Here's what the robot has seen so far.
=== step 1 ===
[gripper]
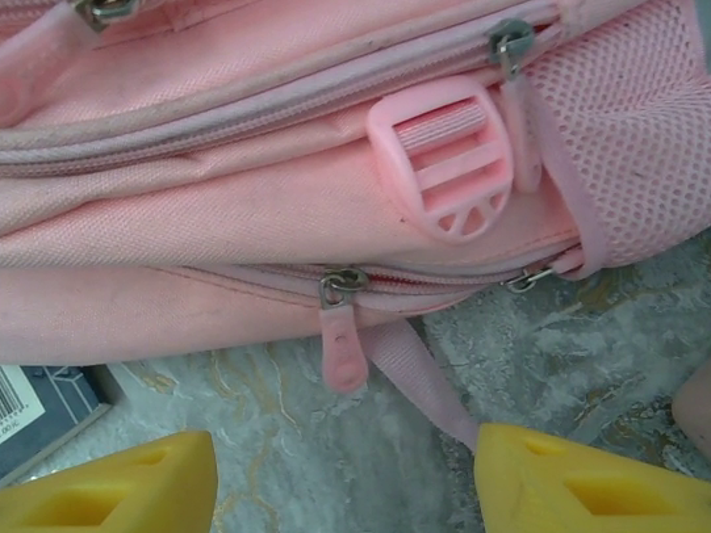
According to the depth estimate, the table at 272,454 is 17 cm from the camera.
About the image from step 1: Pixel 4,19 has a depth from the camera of 9 cm.
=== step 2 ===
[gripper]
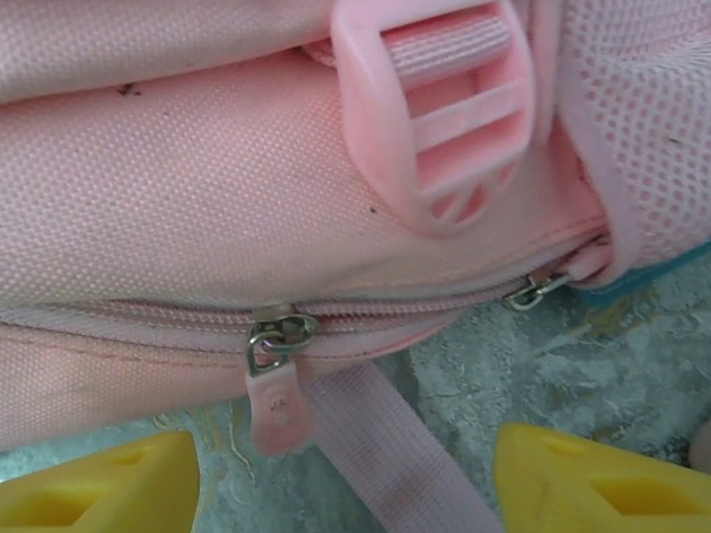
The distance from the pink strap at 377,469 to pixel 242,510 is 4 cm.
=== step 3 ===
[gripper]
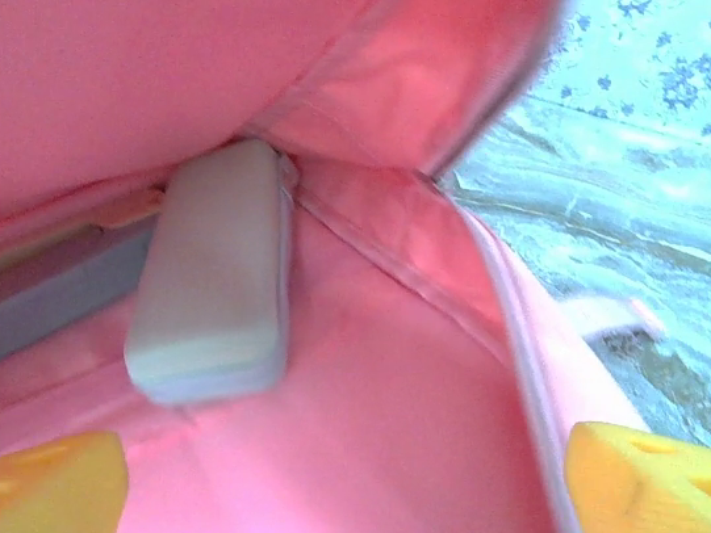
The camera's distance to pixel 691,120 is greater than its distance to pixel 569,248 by 6 cm.
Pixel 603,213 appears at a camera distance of 37 cm.
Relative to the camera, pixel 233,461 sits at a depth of 19 cm.
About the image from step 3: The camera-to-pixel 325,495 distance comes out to 18 cm.
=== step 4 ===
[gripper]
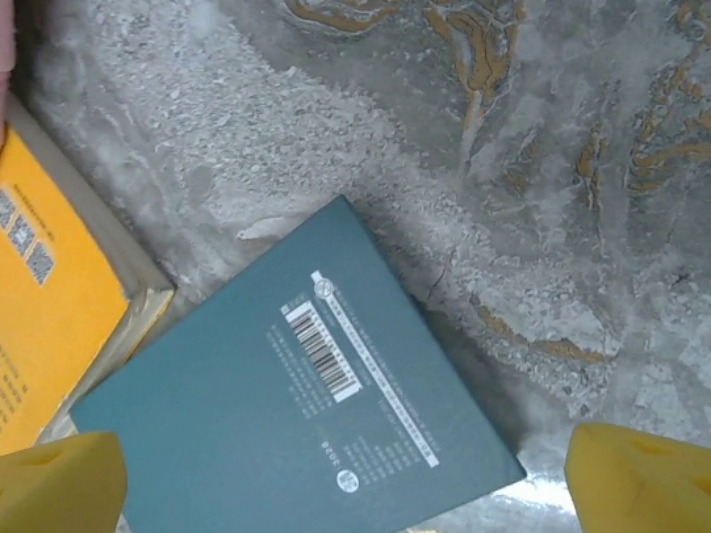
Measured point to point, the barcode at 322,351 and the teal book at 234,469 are 6 cm apart.
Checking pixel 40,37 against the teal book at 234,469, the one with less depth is the teal book at 234,469.
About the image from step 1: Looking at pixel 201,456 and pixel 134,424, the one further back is pixel 134,424.
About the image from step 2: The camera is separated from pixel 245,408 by 15 cm.
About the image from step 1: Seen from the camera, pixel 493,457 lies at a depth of 9 cm.
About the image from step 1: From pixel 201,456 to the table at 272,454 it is 9 cm.
